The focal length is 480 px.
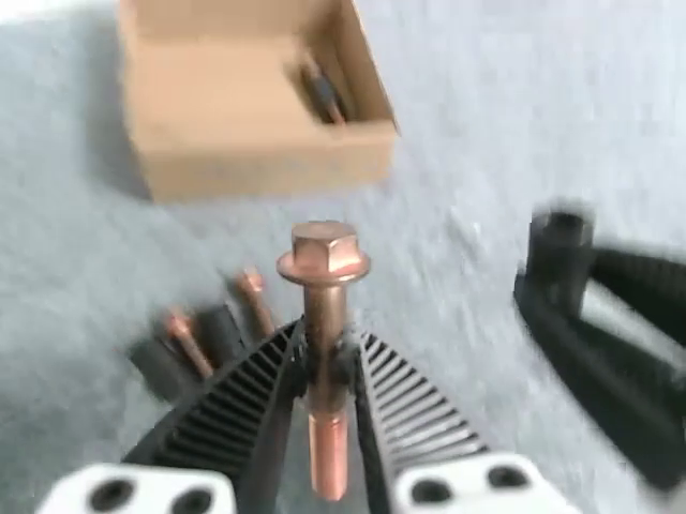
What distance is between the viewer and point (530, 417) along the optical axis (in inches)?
10.69

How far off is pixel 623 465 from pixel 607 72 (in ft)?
1.004

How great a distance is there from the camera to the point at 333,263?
0.342 ft

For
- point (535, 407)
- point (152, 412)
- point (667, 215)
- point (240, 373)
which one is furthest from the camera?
point (667, 215)

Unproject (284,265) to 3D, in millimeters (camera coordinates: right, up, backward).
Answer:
(-13, -2, -110)

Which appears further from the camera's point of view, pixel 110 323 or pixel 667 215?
pixel 667 215

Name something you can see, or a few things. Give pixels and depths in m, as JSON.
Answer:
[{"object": "cardboard box", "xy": [245, 138], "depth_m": 0.276}, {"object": "copper bolt", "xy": [323, 311], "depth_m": 0.112}, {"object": "loose sleeves", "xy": [203, 343], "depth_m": 0.260}]

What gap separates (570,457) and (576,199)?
0.566 ft

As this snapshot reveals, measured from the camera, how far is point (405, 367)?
10.3 cm

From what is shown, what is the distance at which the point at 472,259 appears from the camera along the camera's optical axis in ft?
1.017

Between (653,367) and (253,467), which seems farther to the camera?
(653,367)

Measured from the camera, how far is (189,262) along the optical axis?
286mm

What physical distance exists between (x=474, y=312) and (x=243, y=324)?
0.138 meters

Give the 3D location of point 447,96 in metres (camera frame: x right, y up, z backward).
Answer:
(0.079, 0.122, -0.368)

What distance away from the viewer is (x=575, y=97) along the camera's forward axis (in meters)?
0.383

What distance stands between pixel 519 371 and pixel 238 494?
24.0 centimetres

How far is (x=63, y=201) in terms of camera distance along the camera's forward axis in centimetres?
29.3

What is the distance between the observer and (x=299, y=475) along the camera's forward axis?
0.797ft
